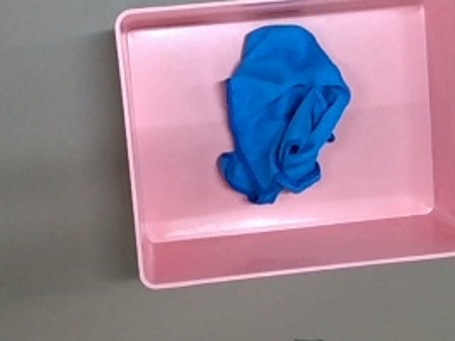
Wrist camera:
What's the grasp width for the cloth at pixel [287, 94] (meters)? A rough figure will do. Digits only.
0.11
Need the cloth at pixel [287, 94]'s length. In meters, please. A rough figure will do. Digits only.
0.17
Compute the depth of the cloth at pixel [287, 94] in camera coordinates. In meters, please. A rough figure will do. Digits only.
0.62
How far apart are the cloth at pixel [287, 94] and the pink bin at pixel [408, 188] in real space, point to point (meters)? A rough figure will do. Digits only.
0.17
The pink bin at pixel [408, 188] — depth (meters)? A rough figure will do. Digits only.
0.67
